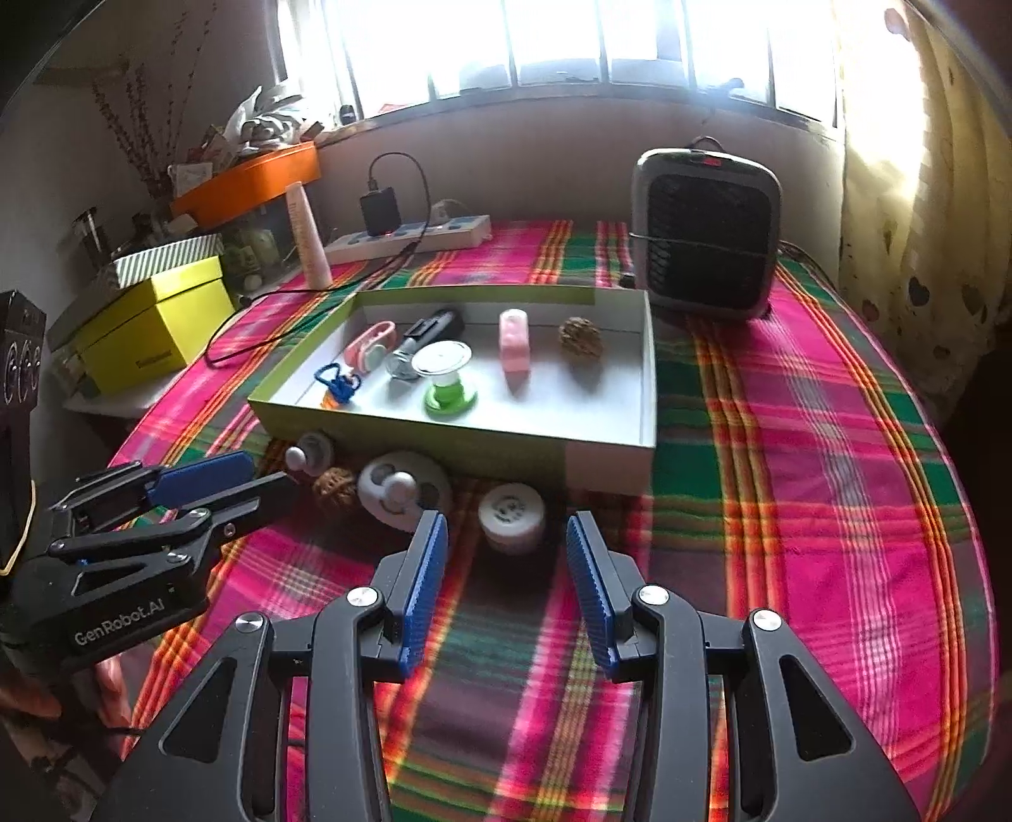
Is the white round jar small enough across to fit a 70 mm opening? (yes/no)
Yes
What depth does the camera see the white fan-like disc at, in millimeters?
166
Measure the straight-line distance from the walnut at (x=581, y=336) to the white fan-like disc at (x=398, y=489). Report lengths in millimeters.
141
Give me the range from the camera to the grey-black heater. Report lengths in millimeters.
228
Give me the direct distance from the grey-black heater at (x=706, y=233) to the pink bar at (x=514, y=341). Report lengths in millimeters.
163
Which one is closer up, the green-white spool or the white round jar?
white round jar
